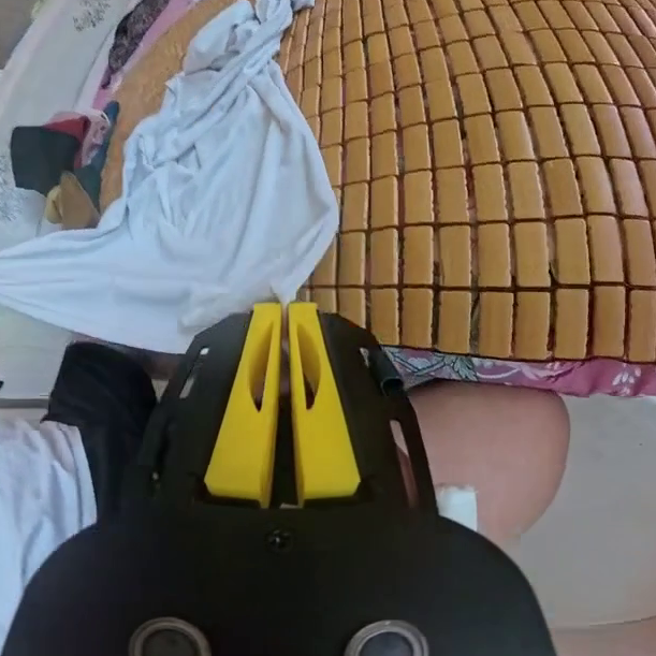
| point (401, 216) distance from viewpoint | 186 mm. |
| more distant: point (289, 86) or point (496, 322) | Point (289, 86). |
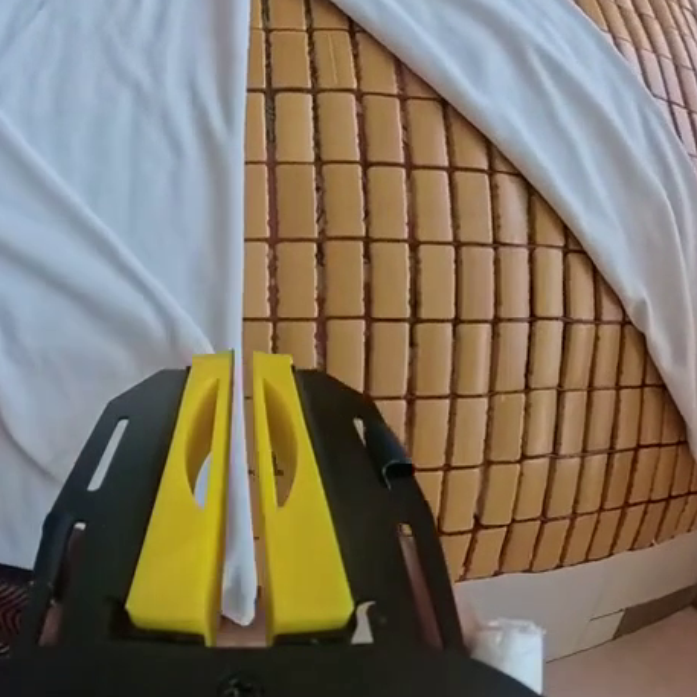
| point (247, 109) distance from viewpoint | 187 mm. |
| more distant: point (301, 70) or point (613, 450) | Point (613, 450). |
